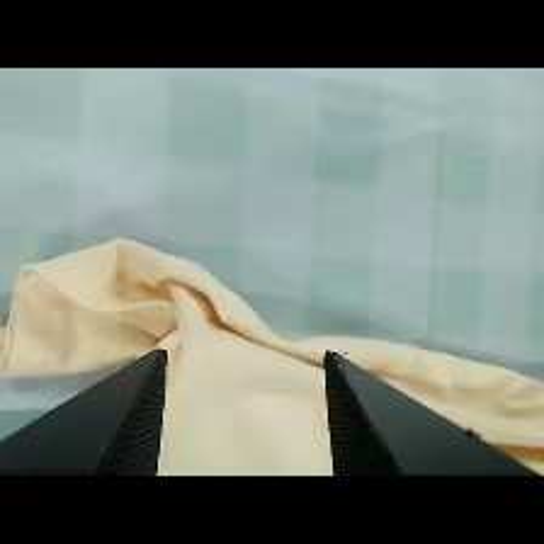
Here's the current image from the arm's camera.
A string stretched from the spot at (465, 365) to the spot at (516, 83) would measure 16.9 cm.
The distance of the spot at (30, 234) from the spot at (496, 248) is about 25.3 cm.
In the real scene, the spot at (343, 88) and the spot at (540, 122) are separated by 13.7 cm, point to point.
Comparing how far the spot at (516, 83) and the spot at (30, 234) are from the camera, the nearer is the spot at (30, 234).
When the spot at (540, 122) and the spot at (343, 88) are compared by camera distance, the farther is the spot at (540, 122).
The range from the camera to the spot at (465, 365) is 32.6 cm.
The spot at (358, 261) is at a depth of 30.4 cm.
